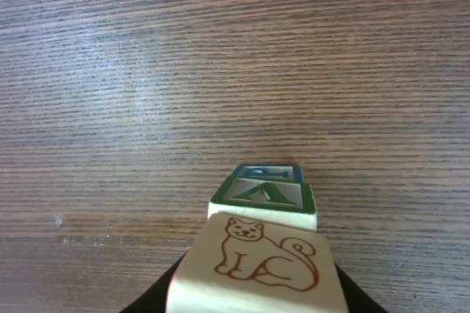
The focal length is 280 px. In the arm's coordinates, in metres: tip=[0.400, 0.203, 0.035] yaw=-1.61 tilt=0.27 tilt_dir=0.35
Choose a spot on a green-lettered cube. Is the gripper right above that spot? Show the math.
Green-lettered cube: pixel (263, 193)
Going straight down, the gripper lands at: (265, 210)
Offset right in the picture ≈ 0.002 m
Offset up in the picture ≈ 0.021 m
Picture right, in the arm's axes = (cos(yaw), sin(yaw)) = (cos(-1.61), sin(-1.61)) = (-0.039, -0.999)
Picture up, in the arm's axes = (-sin(yaw), cos(yaw)) = (0.999, -0.039)
Move = offset right × picture right + offset up × picture up = 0.002 × (-0.039, -0.999) + 0.021 × (0.999, -0.039) = (0.021, -0.003) m
Goal = tip + move = (0.400, 0.203) + (0.021, -0.003) = (0.421, 0.200) m
Length of the move = √(0.021² + (-0.003)²) = 0.021 m
Lined up (within 0.02 m)? 0.021 ≥ 0.02, so no
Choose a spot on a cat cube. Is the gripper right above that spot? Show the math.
Cat cube: pixel (258, 256)
Going straight down, the gripper lands at: (265, 210)
Offset right in the picture ≈ 0.003 m
Offset up in the picture ≈ 0.015 m, after correcting for the viewing angle (in raw pixels, the point is below the landing spot)
Picture right, in the arm's axes = (cos(yaw), sin(yaw)) = (cos(-1.61), sin(-1.61)) = (-0.039, -0.999)
Picture up, in the arm's axes = (-sin(yaw), cos(yaw)) = (0.999, -0.039)
Move = offset right × picture right + offset up × picture up = 0.003 × (-0.039, -0.999) + 0.015 × (0.999, -0.039) = (0.015, -0.004) m
Goal = tip + move = (0.400, 0.203) + (0.015, -0.004) = (0.415, 0.199) m
Length of the move = √(0.015² + (-0.004)²) = 0.016 m
Lined up (within 0.02 m)? 0.016 < 0.02, so yes
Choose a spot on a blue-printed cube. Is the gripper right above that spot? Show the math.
Blue-printed cube: pixel (269, 170)
Going straight down, the gripper lands at: (265, 210)
Offset right in the picture ≈ 0.002 m
Offset up in the picture ≈ 0.023 m
Picture right, in the arm's axes = (cos(yaw), sin(yaw)) = (cos(-1.61), sin(-1.61)) = (-0.039, -0.999)
Picture up, in the arm's axes = (-sin(yaw), cos(yaw)) = (0.999, -0.039)
Move = offset right × picture right + offset up × picture up = 0.002 × (-0.039, -0.999) + 0.023 × (0.999, -0.039) = (0.023, -0.003) m
Goal = tip + move = (0.400, 0.203) + (0.023, -0.003) = (0.423, 0.200) m
Length of the move = √(0.023² + (-0.003)²) = 0.023 m
Lined up (within 0.02 m)? 0.023 ≥ 0.02, so no
